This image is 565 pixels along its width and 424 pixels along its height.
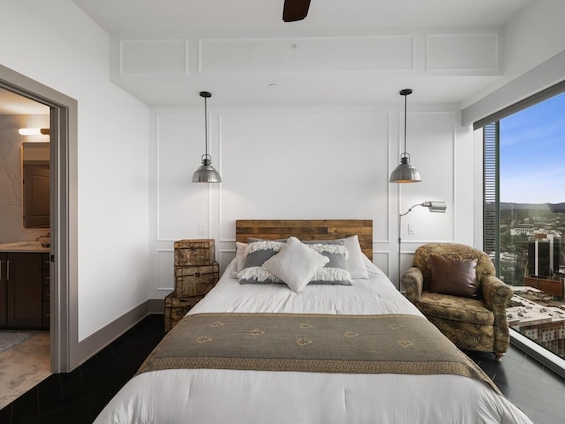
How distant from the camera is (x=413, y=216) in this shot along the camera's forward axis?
11.8 feet

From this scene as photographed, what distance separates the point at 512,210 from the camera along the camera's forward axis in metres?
3.19

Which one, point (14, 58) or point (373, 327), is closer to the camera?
point (373, 327)

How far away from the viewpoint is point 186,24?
2843 mm

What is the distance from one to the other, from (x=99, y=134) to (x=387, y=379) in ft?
10.3

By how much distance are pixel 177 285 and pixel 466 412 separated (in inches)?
112

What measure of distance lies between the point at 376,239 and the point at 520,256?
58.3 inches

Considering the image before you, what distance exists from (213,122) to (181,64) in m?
0.87

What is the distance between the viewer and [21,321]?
11.1 ft

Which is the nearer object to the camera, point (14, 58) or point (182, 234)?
point (14, 58)

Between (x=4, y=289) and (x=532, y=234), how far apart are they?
5639mm

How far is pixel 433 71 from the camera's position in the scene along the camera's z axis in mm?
2814

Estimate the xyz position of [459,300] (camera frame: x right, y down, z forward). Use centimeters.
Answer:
(173, 86, 286)

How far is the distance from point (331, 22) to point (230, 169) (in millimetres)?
1921

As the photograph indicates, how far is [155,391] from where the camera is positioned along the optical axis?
138 cm

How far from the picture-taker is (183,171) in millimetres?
3805

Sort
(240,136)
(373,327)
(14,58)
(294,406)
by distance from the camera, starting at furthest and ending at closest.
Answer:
(240,136) > (14,58) > (373,327) > (294,406)

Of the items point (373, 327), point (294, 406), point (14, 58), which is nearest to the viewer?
point (294, 406)

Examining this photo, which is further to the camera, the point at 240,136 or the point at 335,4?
the point at 240,136

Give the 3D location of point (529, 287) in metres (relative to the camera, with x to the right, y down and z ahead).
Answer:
(2.54, 0.78, 3.00)

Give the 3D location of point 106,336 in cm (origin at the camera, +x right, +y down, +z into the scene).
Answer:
(-176, 125, 306)

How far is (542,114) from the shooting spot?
2.81m

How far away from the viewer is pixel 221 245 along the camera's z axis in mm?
3784
